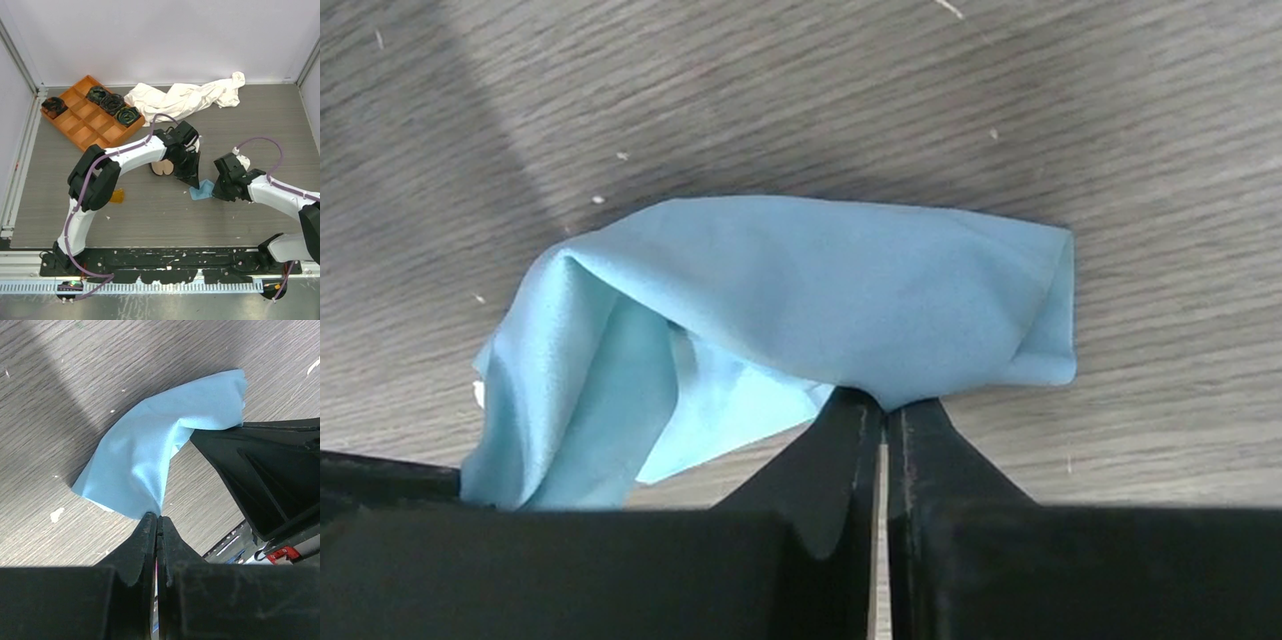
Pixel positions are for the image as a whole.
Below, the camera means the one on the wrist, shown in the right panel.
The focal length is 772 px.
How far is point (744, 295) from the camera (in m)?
0.12
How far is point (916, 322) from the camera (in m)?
0.12
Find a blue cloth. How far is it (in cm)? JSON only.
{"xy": [829, 290], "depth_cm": 12.2}
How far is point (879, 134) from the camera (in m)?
0.13
